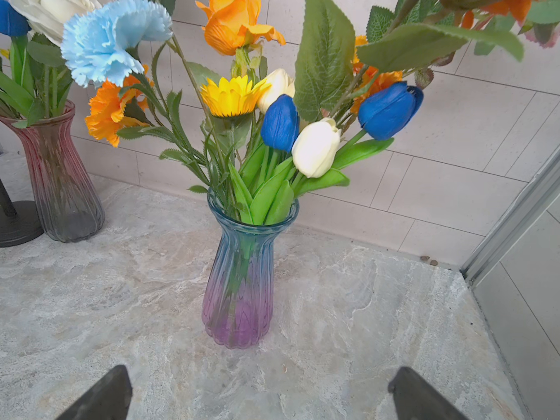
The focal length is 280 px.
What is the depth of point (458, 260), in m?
0.606
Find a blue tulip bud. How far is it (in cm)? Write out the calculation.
Location: (389, 109)
Endpoints: (379, 92), (404, 126)
Span in the image = √((404 − 379)² + (126 − 92)²) = 42 px
Actual span ≈ 3.0 cm
Depth = focal length × actual span ÷ span in the image = 280 × 3.0 ÷ 42 = 20.0 cm
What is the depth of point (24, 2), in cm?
21.3
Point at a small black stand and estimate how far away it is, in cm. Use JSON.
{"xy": [8, 226], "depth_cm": 50.1}
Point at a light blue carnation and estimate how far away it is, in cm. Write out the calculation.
Location: (110, 30)
Endpoints: (66, 64), (170, 18)
Span in the image = √((170 − 66)² + (64 − 18)²) = 114 px
Actual span ≈ 7.3 cm
Depth = focal length × actual span ÷ span in the image = 280 × 7.3 ÷ 114 = 17.9 cm
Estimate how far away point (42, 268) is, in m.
0.462
